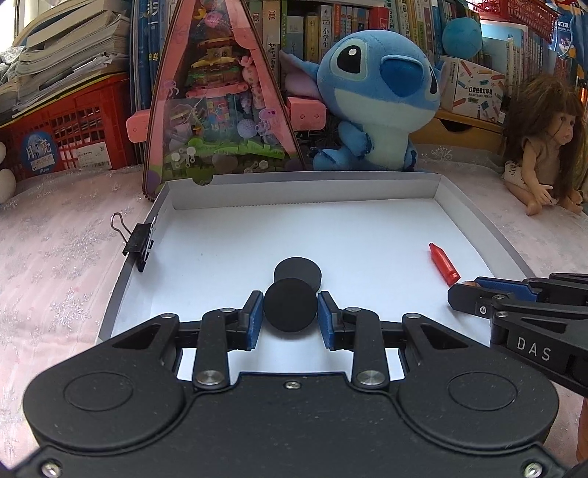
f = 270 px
depth at point (388, 318)	17.2 cm
point (214, 135) camera distance	26.4 cm
farther-by point (418, 212) vs point (422, 261)	5.5 cm
